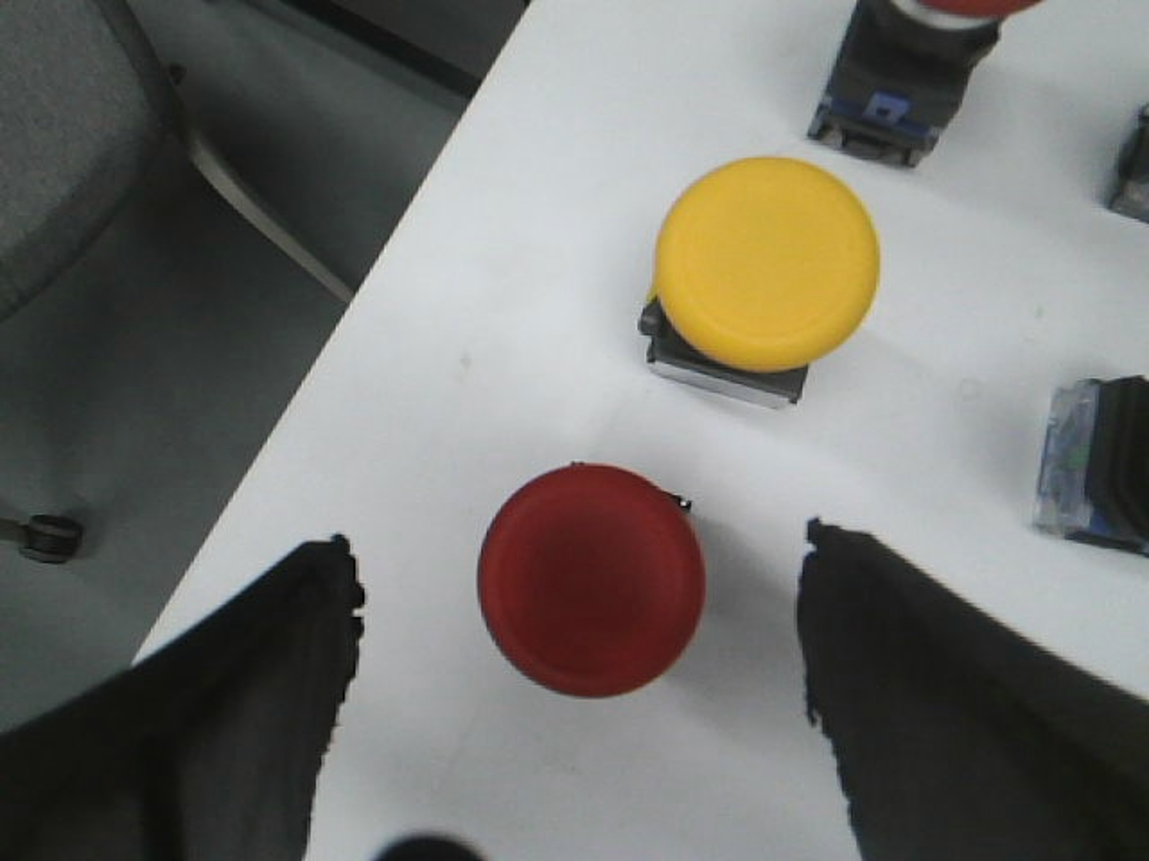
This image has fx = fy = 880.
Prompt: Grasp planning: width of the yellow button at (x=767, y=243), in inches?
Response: It measures about 1.5 in.

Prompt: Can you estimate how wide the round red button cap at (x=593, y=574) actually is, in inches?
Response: Best guess: 1.5 in.

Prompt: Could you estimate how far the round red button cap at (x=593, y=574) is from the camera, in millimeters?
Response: The depth is 146 mm.

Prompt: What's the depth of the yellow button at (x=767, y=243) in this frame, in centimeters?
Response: 15.1 cm, roughly.

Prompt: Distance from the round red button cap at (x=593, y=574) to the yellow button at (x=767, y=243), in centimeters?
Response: Somewhere around 6.4 cm.

